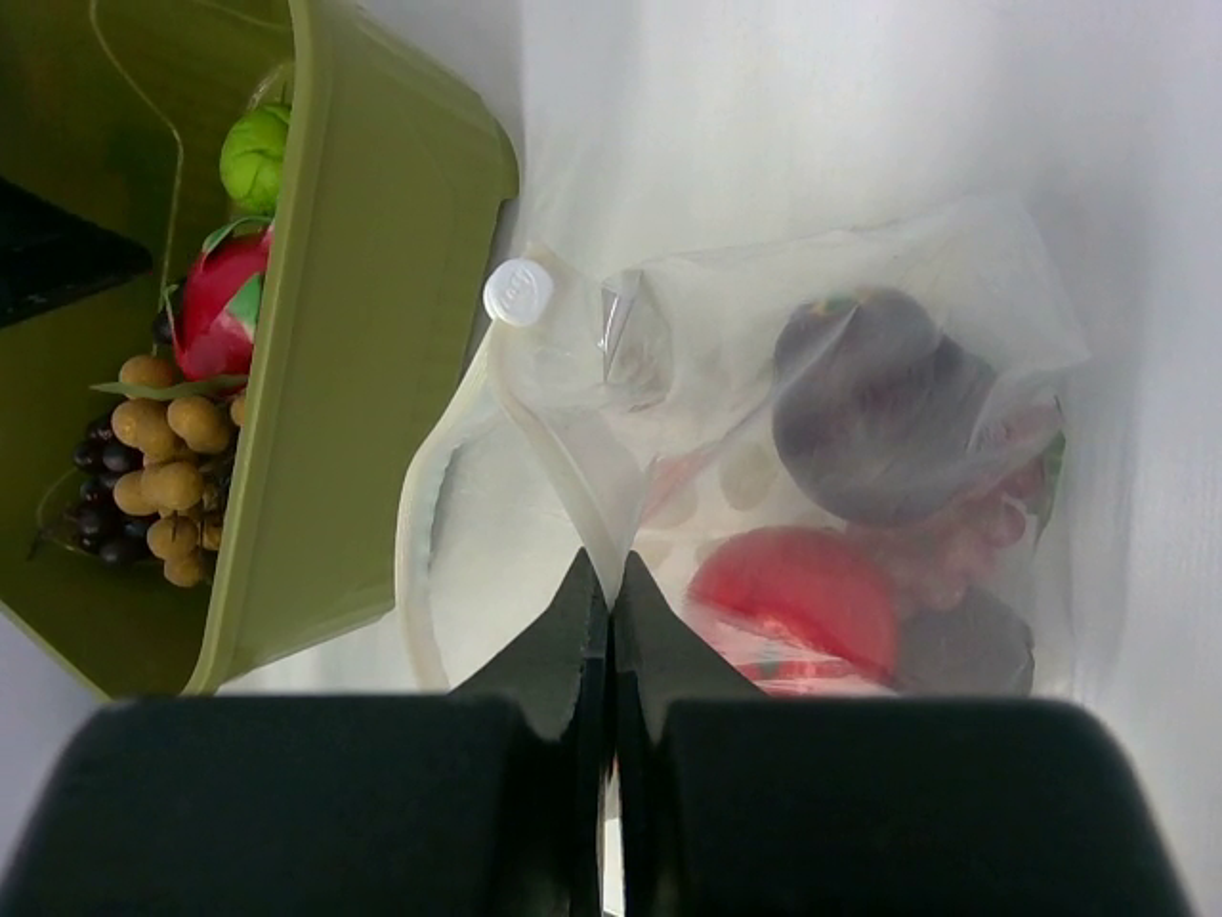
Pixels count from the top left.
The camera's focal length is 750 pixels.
For the red fruit seen at (804, 587), the width is 7 cm.
The camera sees the green tub seen at (125, 94) at a depth of 46 cm.
Weighing the red fruit seen at (804, 587) against the dark purple fruit seen at (121, 553) for camera distance, the nearer is the red fruit.
